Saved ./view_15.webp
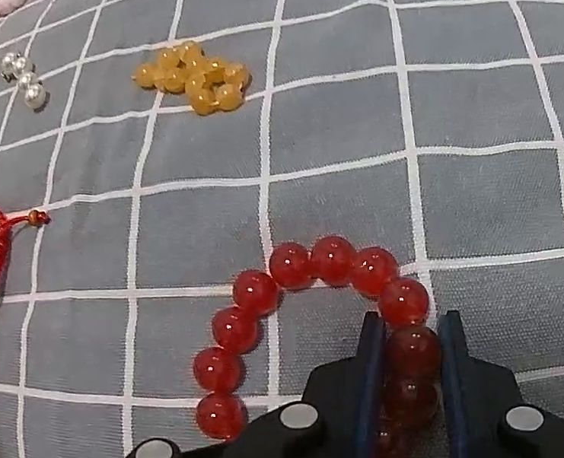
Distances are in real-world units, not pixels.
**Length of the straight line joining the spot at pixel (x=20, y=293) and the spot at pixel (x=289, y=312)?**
4.5 inches

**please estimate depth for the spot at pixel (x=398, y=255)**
5.2 inches

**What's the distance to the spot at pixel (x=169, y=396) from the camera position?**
5.4 inches

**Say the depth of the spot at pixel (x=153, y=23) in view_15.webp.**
7.9 inches

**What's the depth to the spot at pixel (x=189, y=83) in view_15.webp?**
7.0 inches

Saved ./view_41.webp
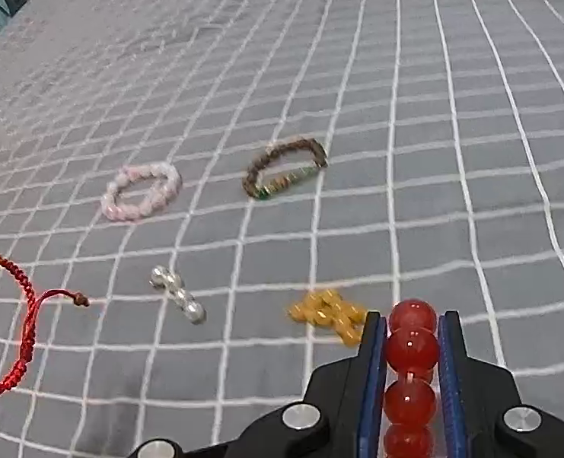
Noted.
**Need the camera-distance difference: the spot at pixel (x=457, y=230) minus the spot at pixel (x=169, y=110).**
-8.8 inches

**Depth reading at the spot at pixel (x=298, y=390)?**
9.1 inches

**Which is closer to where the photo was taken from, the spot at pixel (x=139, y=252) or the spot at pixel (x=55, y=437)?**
The spot at pixel (x=55, y=437)

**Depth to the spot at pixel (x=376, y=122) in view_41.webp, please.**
14.4 inches

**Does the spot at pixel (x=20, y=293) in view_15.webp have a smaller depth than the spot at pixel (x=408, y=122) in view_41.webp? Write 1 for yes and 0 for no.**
1

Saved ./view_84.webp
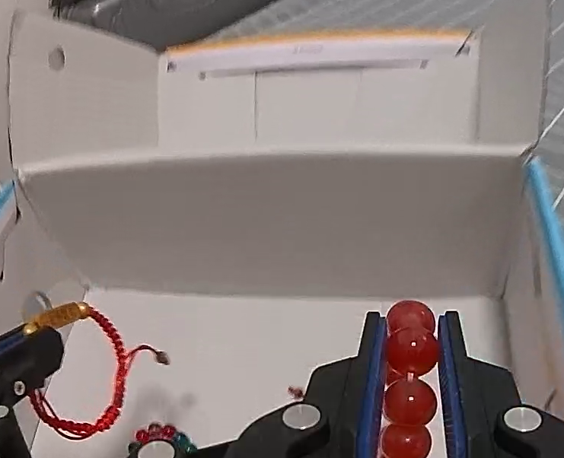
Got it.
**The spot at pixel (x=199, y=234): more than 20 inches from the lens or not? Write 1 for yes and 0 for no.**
0

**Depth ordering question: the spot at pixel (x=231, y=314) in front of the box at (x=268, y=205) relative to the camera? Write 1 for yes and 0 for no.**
0

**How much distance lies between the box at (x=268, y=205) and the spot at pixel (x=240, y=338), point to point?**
3.9 inches

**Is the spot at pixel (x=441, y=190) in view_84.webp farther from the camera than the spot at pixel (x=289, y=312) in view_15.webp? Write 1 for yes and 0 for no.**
1

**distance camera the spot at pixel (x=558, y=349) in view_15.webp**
4.3 inches

